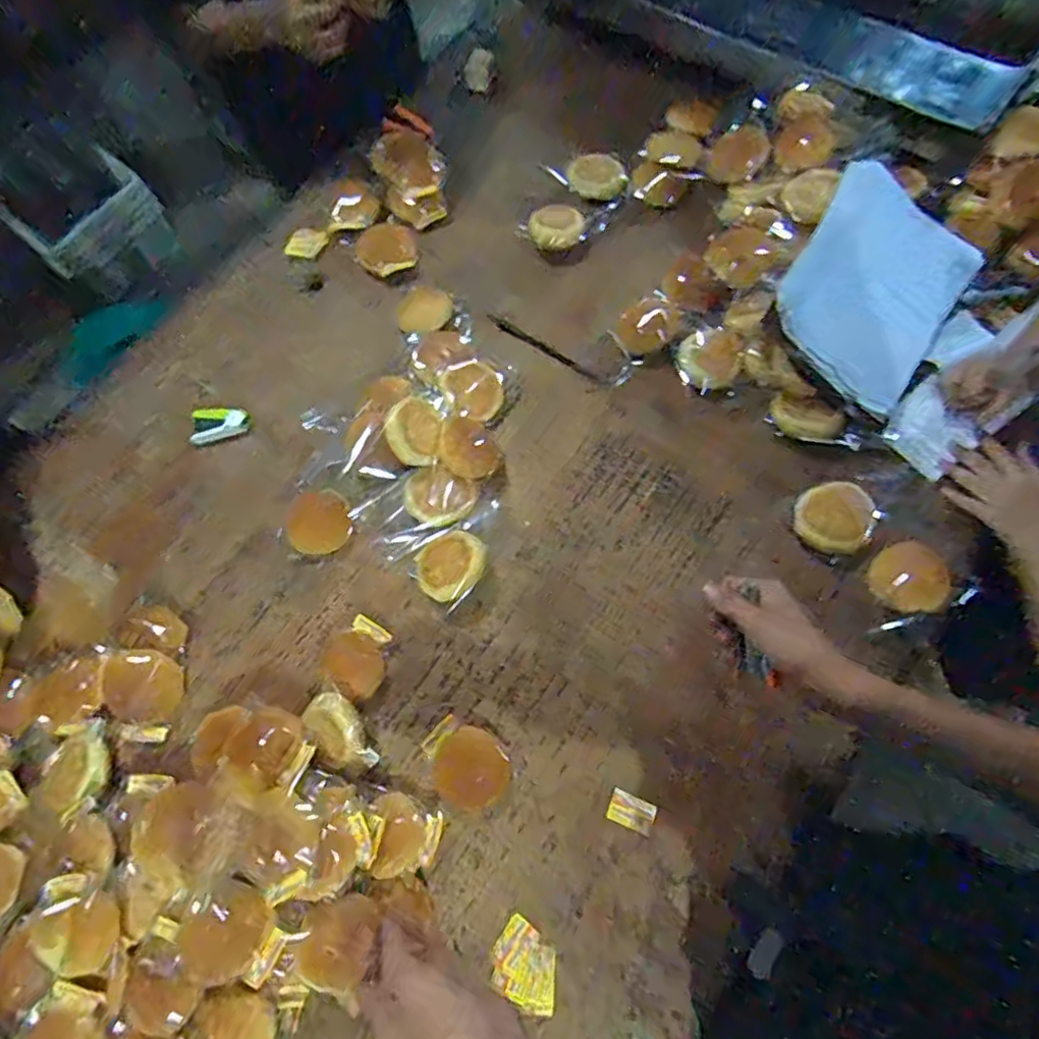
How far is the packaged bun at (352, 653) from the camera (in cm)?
81.2
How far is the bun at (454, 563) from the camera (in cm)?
85.3
